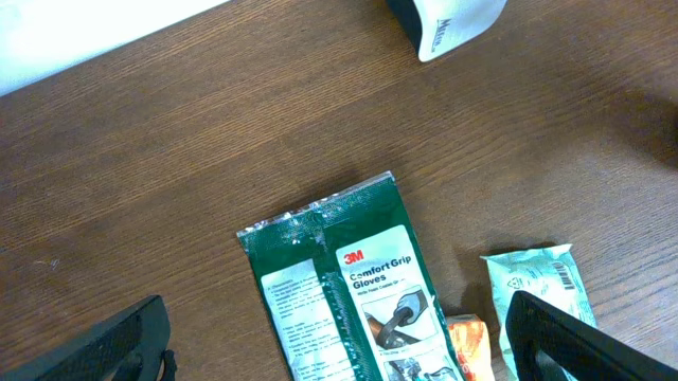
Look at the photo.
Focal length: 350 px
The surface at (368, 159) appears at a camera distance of 316 millimeters.
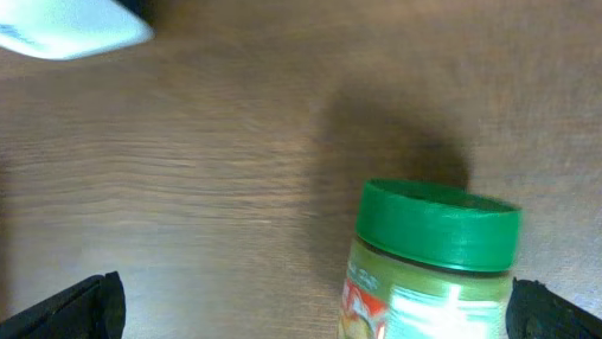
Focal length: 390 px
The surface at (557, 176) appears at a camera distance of 187 millimeters.
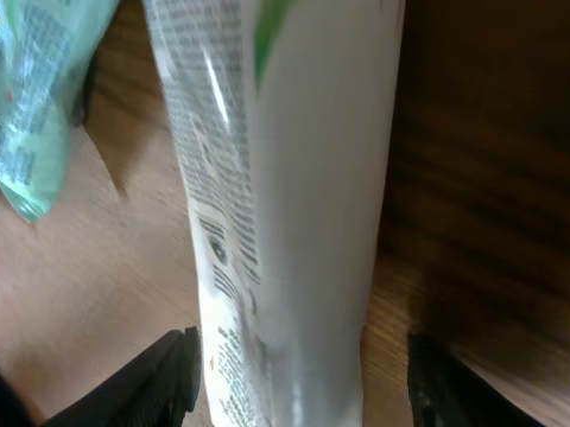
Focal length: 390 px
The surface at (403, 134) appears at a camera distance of 89 millimeters.
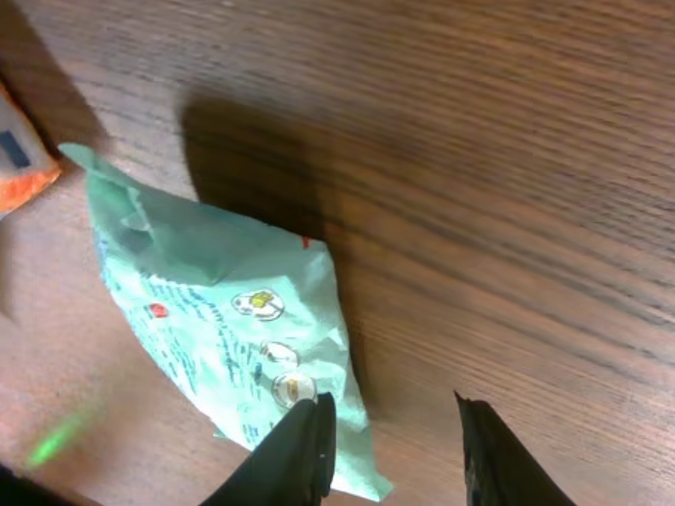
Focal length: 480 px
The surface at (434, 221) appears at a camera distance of 128 millimeters.
